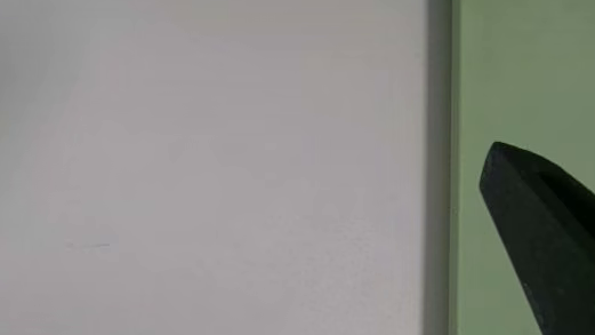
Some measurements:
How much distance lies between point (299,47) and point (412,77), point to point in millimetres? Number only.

51

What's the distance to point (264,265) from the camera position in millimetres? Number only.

308

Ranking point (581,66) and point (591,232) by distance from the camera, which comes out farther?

point (581,66)

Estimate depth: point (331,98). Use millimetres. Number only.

323

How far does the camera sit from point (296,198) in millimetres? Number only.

315

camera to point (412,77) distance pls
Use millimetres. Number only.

334

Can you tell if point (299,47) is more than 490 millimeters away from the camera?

no

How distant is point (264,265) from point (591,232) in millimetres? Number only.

207

